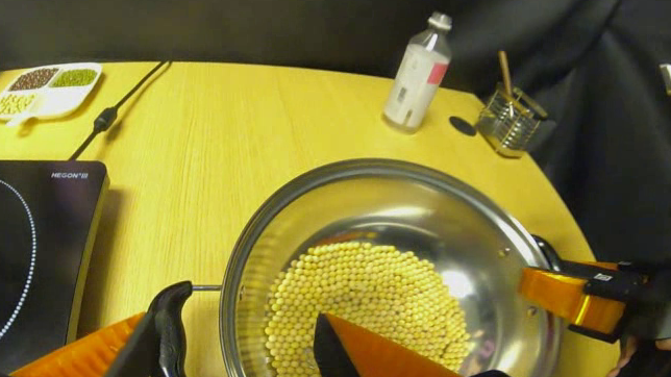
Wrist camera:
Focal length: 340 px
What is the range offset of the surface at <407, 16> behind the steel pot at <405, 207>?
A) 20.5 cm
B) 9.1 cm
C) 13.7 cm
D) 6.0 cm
A
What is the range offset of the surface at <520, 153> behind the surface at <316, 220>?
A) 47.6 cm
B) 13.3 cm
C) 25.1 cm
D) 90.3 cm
C
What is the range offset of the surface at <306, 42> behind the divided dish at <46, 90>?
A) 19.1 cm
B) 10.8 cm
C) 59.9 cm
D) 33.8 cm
A
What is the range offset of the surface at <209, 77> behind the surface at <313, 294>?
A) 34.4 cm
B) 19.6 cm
B
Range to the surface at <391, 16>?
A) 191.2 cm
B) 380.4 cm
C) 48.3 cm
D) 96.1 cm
C
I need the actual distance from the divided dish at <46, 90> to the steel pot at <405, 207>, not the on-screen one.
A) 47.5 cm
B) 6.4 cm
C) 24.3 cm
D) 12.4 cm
A
